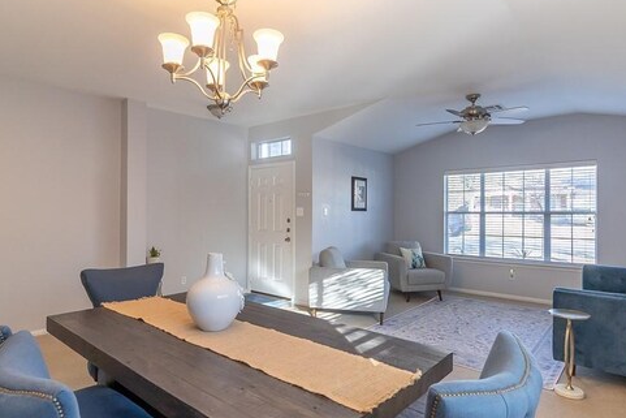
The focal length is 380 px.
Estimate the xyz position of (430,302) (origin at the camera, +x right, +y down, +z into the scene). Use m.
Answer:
(1.63, 1.32, 5.36)

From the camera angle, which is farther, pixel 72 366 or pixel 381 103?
pixel 381 103

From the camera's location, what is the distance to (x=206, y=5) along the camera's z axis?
241 cm

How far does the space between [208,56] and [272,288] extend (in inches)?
155

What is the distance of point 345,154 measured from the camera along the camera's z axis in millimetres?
5609

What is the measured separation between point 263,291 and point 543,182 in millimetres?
4345

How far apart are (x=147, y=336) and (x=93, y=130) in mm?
3331

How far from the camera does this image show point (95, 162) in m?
4.09

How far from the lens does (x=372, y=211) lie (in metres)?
6.28

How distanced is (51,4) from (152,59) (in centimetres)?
90

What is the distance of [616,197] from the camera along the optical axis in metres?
5.08

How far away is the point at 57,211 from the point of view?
3.80 metres

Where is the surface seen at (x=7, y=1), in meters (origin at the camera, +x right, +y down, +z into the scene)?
(-1.95, -1.32, 2.30)

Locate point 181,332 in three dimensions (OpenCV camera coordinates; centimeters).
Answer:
(-59, 56, 164)

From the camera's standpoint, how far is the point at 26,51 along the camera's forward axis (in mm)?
2971

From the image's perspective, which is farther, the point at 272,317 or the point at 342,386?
the point at 272,317

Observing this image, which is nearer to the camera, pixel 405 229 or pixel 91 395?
pixel 91 395

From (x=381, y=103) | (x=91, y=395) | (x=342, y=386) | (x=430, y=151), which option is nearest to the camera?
(x=342, y=386)

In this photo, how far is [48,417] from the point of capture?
736 millimetres

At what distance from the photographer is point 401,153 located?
6809 mm

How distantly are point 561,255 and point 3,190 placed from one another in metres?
6.83

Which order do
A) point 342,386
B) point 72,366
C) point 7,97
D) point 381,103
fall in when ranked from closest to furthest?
1. point 342,386
2. point 72,366
3. point 7,97
4. point 381,103

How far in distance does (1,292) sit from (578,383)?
5.07 metres
